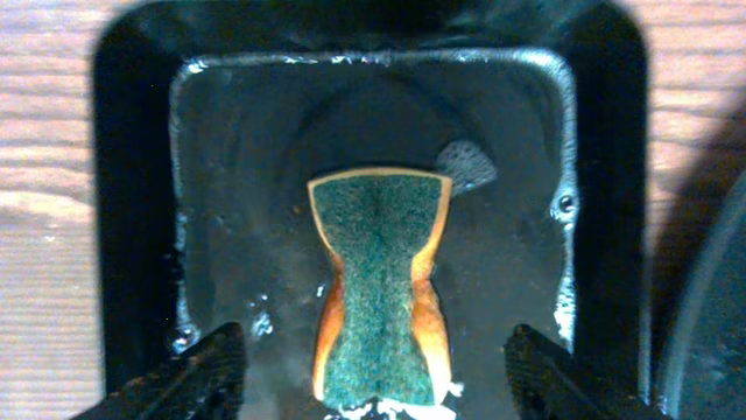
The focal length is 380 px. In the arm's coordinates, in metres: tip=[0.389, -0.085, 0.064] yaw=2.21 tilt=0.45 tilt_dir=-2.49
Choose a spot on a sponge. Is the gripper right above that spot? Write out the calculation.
Sponge: at (379, 205)
Going straight down, the gripper lands at: (374, 304)
Gap right in the picture ≈ 0.001 m
Gap up in the picture ≈ 0.035 m
Picture right, in the arm's axes = (cos(yaw), sin(yaw)) = (cos(2.21), sin(2.21)) = (-0.597, 0.803)
Picture up, in the arm's axes = (-sin(yaw), cos(yaw)) = (-0.803, -0.597)
Move = gap right × picture right + gap up × picture up = 0.001 × (-0.597, 0.803) + 0.035 × (-0.803, -0.597) = (-0.029, -0.020) m
Goal = tip + move = (0.389, -0.085) + (-0.029, -0.020) = (0.360, -0.105) m
Length of the move = √((-0.029)² + (-0.020)²) = 0.035 m
Lined up (within 0.02 m)? 0.035 ≥ 0.02, so no
